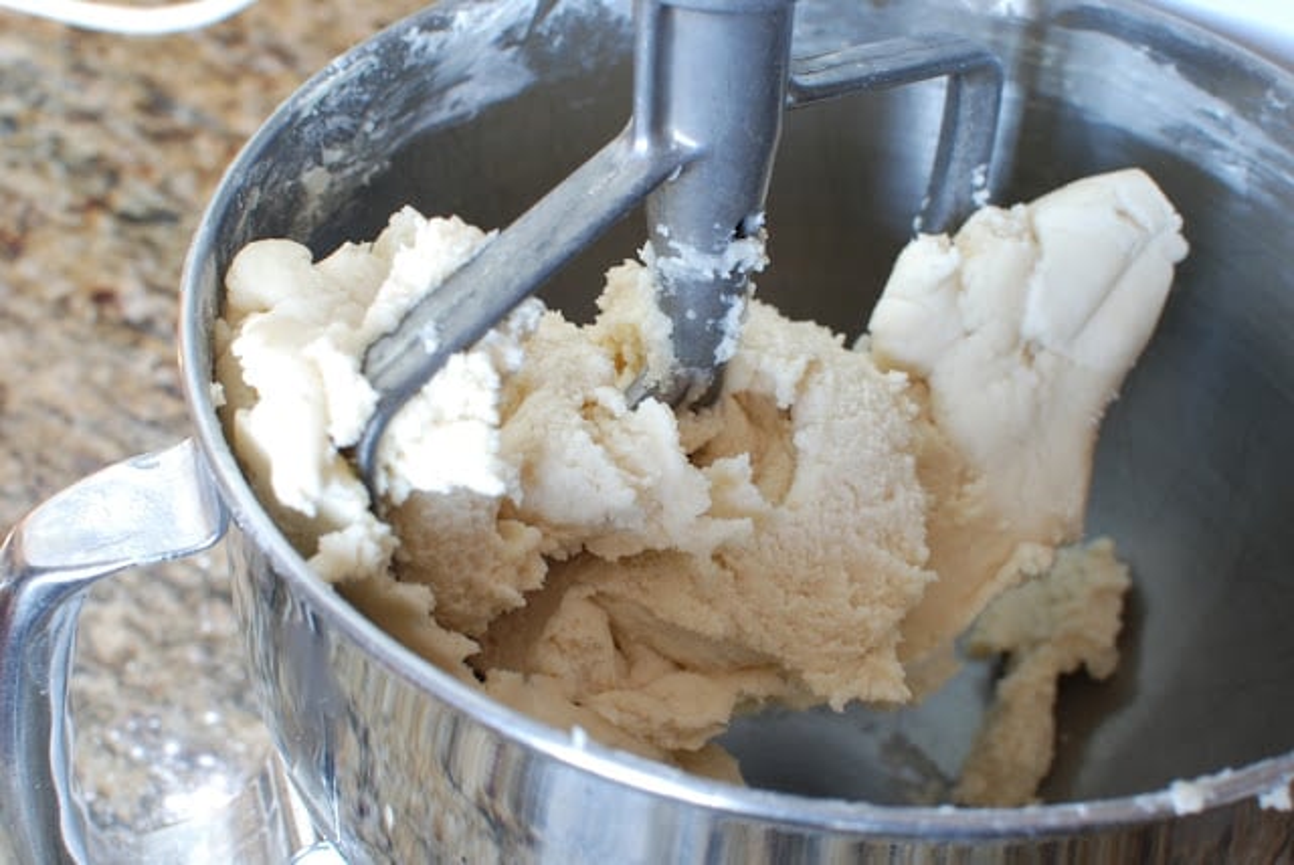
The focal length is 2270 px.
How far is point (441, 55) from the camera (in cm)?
45.1
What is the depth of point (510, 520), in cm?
40.2
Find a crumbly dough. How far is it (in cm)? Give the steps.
Position in the image: (718, 494)
Endpoints: (273, 510), (1090, 429)
Size in the image = √((1090 - 273)² + (510 - 429)²) = 821 px
Actual size ≈ 15.5 cm
Depth = focal length · actual size / size in the image = 2270 · 15.5 / 821 = 42.9 cm
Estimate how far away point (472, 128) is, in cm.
46.4
